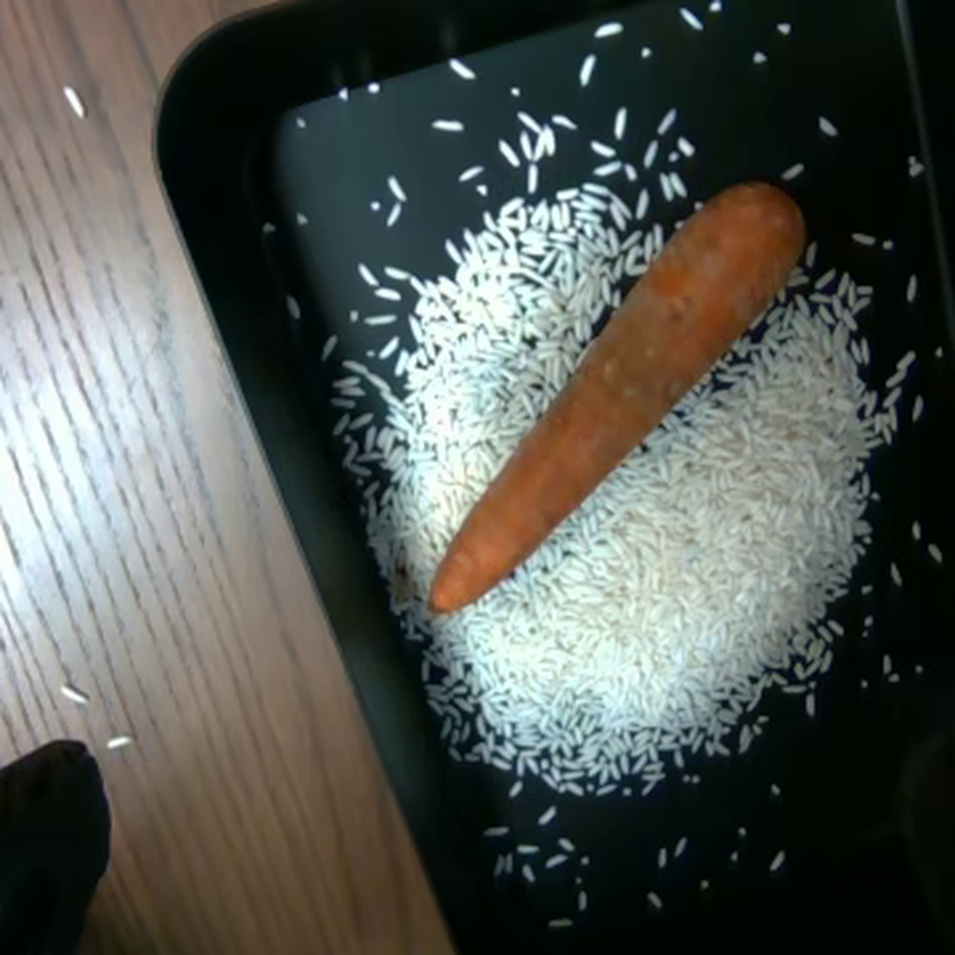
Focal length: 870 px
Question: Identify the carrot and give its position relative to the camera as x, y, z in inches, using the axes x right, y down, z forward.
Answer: (1.9, -1.7, 7.6)

